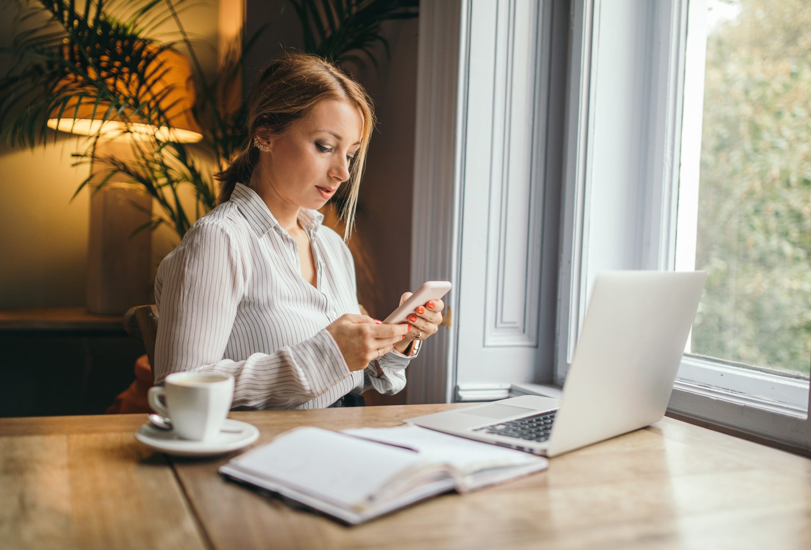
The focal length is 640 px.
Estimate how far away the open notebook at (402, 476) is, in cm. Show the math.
Opposite edges: (219, 470), (547, 462)
True size parallel to the image plane: about 34.0 cm
Size in pixels = sqrt((547 - 219)^2 + (470 - 462)^2) = 328 px
Depth = focal length * true size / size in pixels = 640 * 34.0 / 328 = 66.3 cm
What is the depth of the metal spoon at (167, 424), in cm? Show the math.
Opposite edges: (147, 417), (241, 432)
True size parallel to the image plane: about 11.9 cm
Size in pixels = sqrt((241 - 147)^2 + (432 - 417)^2) = 95 px
Depth = focal length * true size / size in pixels = 640 * 11.9 / 95 = 80.2 cm
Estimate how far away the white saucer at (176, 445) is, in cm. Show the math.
Opposite edges: (136, 438), (259, 431)
True size parallel to the image plane: about 14.4 cm
Size in pixels = sqrt((259 - 136)^2 + (438 - 431)^2) = 123 px
Depth = focal length * true size / size in pixels = 640 * 14.4 / 123 = 74.9 cm
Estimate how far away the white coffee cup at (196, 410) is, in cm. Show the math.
Opposite edges: (148, 399), (232, 399)
True size parallel to the image plane: about 9.8 cm
Size in pixels = 232 - 148 = 84 px
Depth = focal length * true size / size in pixels = 640 * 9.8 / 84 = 74.7 cm
